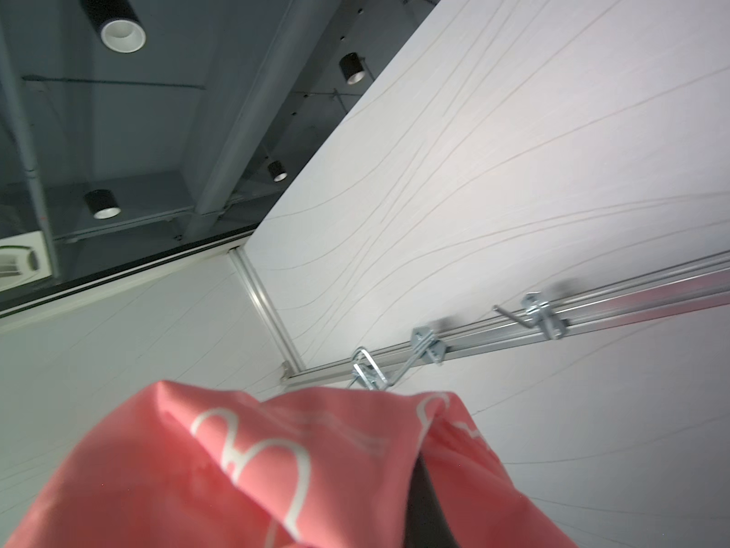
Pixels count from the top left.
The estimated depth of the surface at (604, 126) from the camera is 29.7cm.
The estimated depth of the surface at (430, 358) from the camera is 49.2cm.
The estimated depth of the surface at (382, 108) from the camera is 44.1cm.
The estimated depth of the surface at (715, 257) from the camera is 27.6cm.
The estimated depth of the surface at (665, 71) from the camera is 26.0cm.
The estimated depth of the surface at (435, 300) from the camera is 49.0cm.
